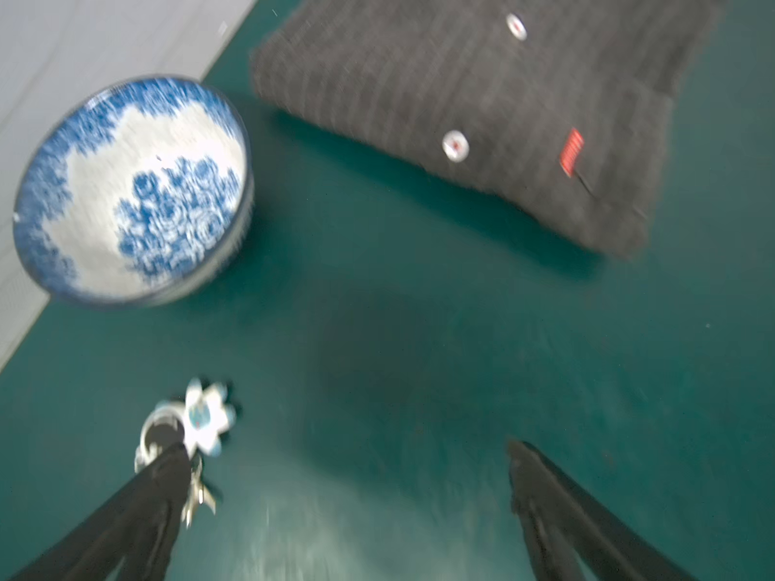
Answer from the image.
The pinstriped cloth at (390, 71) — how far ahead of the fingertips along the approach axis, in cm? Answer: Around 14.7 centimeters
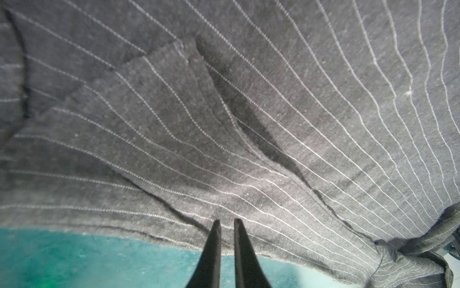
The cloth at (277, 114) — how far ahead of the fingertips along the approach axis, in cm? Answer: Around 3.0 centimeters
